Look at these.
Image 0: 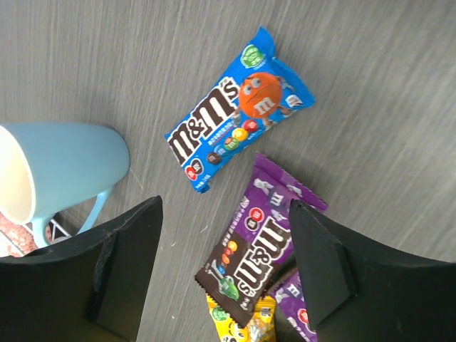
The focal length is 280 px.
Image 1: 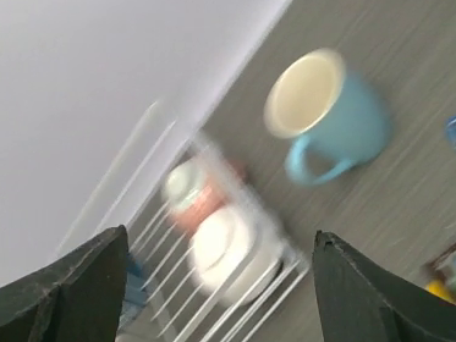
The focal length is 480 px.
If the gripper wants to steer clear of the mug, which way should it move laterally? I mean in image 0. right
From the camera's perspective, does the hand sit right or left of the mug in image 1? left
